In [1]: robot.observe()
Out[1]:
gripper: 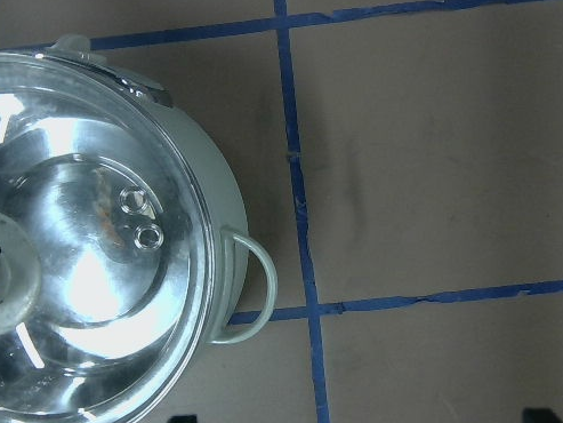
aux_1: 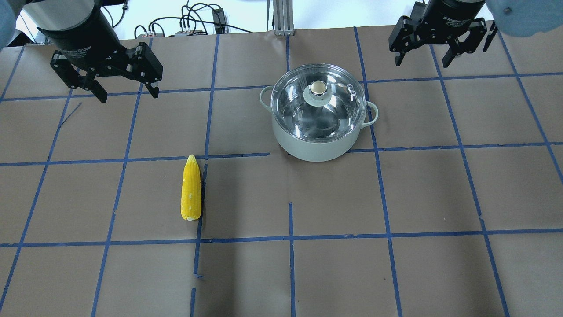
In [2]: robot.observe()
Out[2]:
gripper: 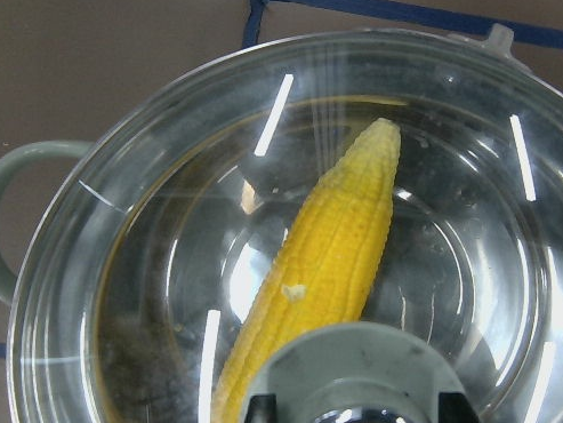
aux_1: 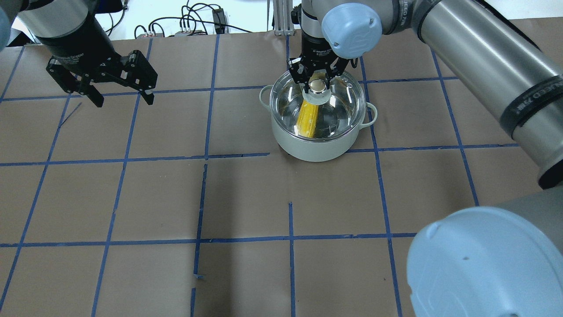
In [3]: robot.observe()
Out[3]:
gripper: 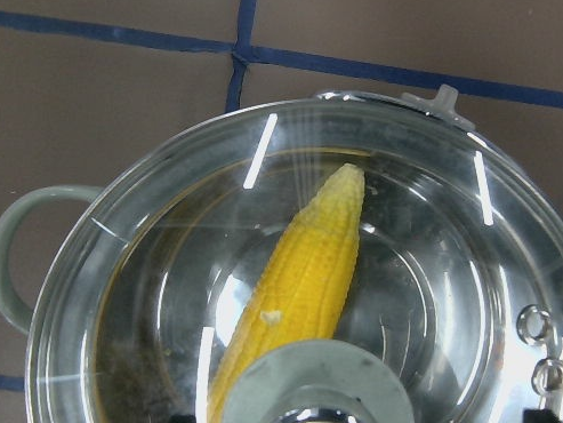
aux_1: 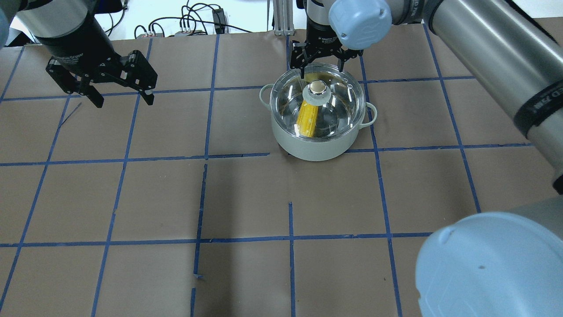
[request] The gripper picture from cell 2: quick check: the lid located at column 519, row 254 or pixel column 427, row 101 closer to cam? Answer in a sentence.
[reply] Checking the lid located at column 519, row 254 against pixel column 427, row 101, the one with less depth is pixel column 427, row 101.
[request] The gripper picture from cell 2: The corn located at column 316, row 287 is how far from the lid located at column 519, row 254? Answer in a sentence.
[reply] The lid located at column 519, row 254 and the corn located at column 316, row 287 are 0.101 m apart.
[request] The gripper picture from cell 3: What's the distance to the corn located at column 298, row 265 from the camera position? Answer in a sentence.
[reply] The depth at the corn located at column 298, row 265 is 0.257 m.
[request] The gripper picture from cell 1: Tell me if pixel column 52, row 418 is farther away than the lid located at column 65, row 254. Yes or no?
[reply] no
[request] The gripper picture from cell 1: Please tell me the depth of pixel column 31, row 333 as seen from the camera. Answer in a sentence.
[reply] The camera's distance to pixel column 31, row 333 comes out to 0.396 m.
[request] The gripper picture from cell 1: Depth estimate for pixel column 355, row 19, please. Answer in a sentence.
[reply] Measured from the camera, pixel column 355, row 19 is 0.424 m away.
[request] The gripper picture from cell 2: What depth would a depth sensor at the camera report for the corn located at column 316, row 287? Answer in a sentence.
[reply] The depth of the corn located at column 316, row 287 is 0.225 m.
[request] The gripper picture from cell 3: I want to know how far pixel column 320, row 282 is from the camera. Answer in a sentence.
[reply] In camera coordinates, pixel column 320, row 282 has a depth of 0.257 m.
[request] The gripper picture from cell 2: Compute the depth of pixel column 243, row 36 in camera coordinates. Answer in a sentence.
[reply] The z-distance from the camera to pixel column 243, row 36 is 0.300 m.
